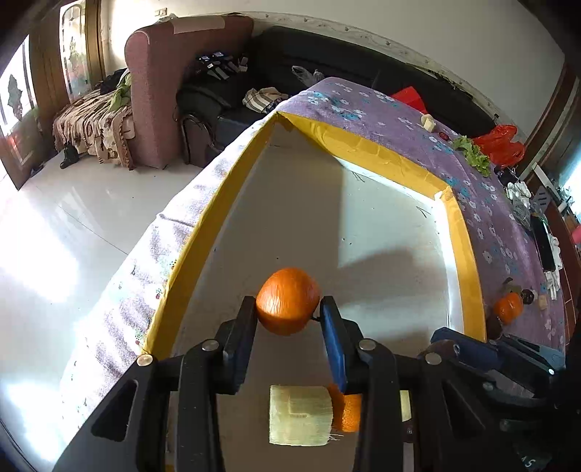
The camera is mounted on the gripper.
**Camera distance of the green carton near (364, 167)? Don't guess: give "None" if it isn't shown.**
None

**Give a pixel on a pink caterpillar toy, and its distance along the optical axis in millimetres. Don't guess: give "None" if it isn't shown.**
None

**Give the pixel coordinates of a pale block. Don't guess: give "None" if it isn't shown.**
(301, 414)

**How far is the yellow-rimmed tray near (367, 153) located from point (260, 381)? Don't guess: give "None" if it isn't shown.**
roughly 238 mm

